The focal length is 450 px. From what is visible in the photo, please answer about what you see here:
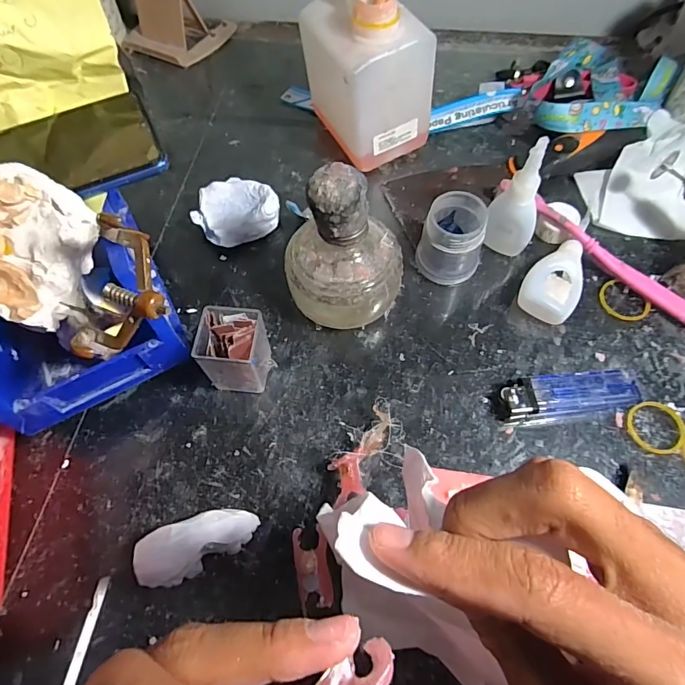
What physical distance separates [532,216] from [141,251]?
24.3 cm

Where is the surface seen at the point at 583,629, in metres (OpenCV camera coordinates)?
(0.055, 0.065, 0.103)

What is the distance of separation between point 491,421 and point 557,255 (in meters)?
0.128

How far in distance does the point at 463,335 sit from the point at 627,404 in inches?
4.13

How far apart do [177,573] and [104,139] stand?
276mm

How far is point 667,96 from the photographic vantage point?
1.251ft

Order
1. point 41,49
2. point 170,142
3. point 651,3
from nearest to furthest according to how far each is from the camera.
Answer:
point 41,49
point 170,142
point 651,3

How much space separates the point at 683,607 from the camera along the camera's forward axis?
0.109 metres

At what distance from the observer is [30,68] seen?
0.258m

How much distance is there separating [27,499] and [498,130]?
1.468 ft

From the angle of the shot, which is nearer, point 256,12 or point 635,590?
point 635,590

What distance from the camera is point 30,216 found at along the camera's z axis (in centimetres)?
22.6

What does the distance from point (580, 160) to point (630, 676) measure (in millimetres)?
356

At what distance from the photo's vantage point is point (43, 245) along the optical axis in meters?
0.228

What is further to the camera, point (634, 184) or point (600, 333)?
point (634, 184)

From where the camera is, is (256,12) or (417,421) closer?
(417,421)

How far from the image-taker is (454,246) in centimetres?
29.2

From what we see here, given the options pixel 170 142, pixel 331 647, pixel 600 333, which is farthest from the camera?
pixel 170 142

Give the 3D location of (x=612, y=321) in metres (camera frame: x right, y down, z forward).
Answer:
(0.182, -0.014, 0.306)

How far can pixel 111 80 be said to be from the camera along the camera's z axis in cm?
28.2

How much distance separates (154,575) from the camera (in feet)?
0.745

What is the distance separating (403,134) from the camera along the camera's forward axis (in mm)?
362

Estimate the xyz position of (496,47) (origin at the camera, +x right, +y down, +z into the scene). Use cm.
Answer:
(15.7, -30.1, 46.1)
